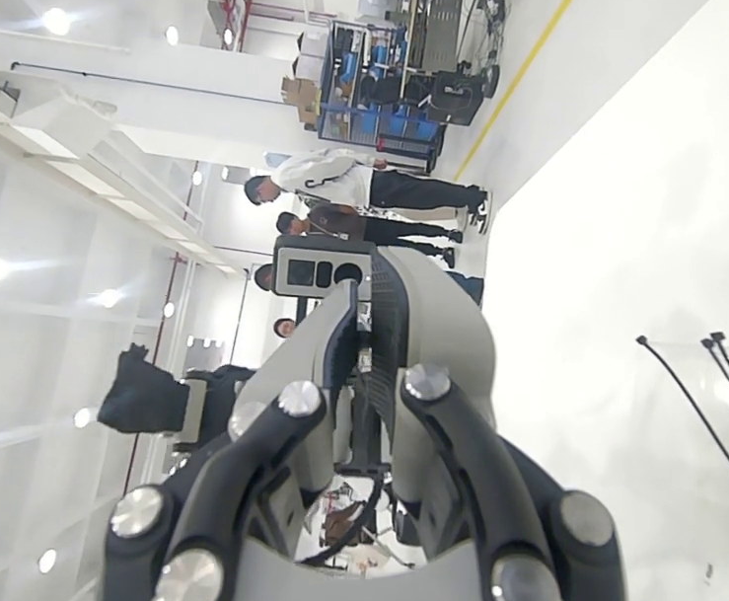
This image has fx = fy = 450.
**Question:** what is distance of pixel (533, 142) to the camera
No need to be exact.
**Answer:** Its depth is about 2.6 m.

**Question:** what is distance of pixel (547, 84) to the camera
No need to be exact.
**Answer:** Its depth is about 2.5 m.

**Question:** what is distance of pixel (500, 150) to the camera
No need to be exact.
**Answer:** Its depth is about 3.3 m.

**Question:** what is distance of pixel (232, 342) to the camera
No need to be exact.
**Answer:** Its depth is about 7.7 m.

